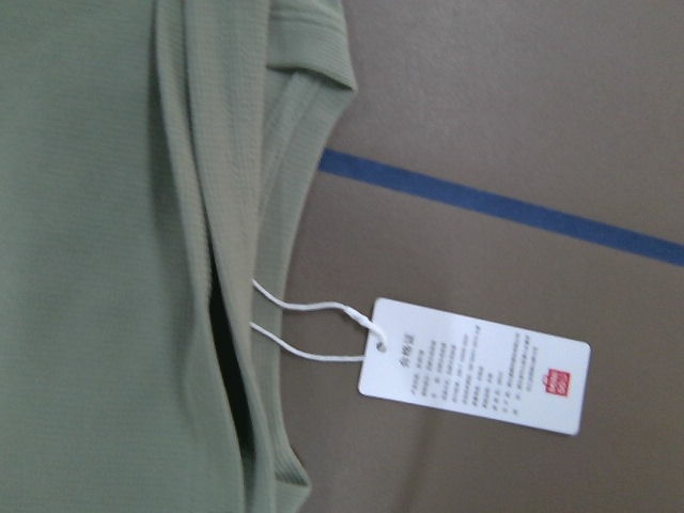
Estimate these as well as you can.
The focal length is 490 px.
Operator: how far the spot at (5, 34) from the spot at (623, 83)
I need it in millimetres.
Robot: ~263 millimeters.
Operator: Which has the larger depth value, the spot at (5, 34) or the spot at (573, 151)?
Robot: The spot at (573, 151).
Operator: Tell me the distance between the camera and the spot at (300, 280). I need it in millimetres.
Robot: ~203 millimeters.
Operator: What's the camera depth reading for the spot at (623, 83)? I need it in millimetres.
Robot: ~231 millimeters.
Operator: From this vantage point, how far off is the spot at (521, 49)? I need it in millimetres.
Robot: ~223 millimeters.
